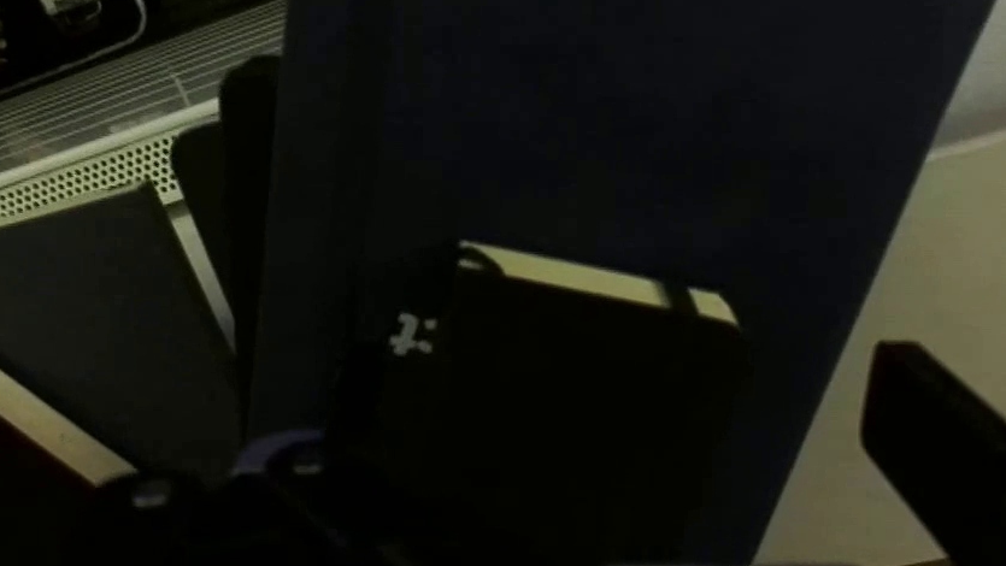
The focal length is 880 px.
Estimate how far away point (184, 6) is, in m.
1.228
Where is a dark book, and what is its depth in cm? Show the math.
Location: (619, 76)
Endpoints: (275, 140), (877, 263)
Size in the image = √((877 - 275)² + (263 - 140)²) = 614 px
True size ≈ 13.8 cm
Depth = focal length · true size / size in the image = 880 · 13.8 / 614 = 19.8 cm
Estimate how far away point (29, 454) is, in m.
0.261
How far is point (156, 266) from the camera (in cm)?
24.8
